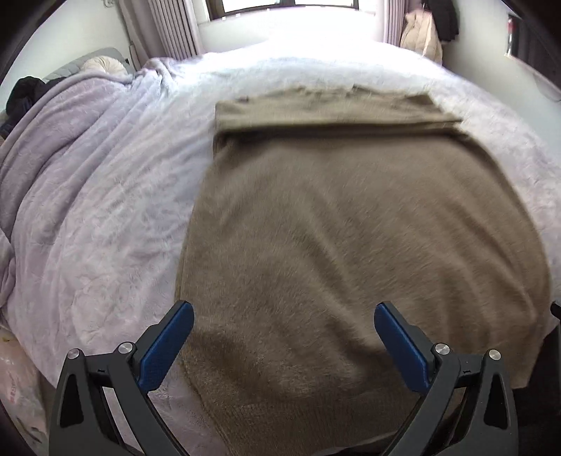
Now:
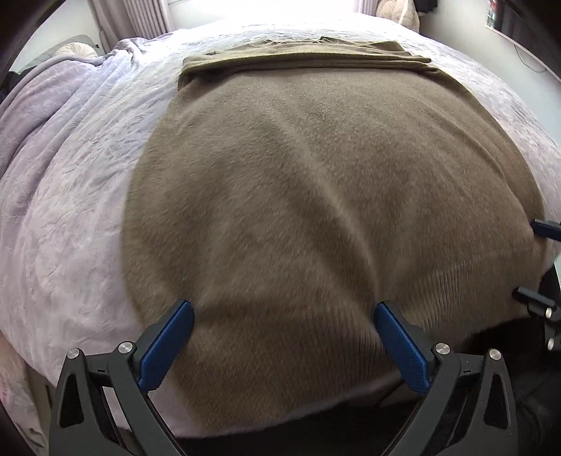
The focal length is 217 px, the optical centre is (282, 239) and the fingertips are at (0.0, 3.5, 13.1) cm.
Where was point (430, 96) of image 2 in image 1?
[460, 178]
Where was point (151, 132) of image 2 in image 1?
[190, 209]
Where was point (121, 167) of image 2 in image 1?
[163, 247]
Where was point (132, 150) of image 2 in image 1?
[172, 228]
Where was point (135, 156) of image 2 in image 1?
[176, 238]
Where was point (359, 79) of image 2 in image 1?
[395, 160]
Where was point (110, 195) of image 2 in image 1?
[156, 280]
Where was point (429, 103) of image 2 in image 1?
[459, 191]
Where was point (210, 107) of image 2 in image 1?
[251, 193]
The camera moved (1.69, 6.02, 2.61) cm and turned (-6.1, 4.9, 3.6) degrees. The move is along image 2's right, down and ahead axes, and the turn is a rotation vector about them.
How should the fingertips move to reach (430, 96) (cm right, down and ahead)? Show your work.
In image 1: (460, 178)
Lens distortion: too large to triangulate
Depth by eye ~ 16.4 cm
Right of the camera ~ 17.1 cm
Down from the camera ~ -16.5 cm
Offset = (right, down, depth) - fingertips = (17.1, -16.5, 16.4) - (0.0, 3.5, 13.1) = (17.1, -20.0, 3.3) cm
Would the fingertips close on that exact spot? no
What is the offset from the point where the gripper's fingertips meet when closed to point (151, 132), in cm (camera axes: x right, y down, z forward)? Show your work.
In image 1: (190, 209)
Lens distortion: too large to triangulate
Depth by eye ~ 17.4 cm
Right of the camera ~ -13.5 cm
Down from the camera ~ -11.0 cm
Offset = (right, down, depth) - fingertips = (-13.5, -11.0, 17.4) - (0.0, 3.5, 13.1) = (-13.5, -14.5, 4.3) cm
Would the fingertips close on that exact spot? no
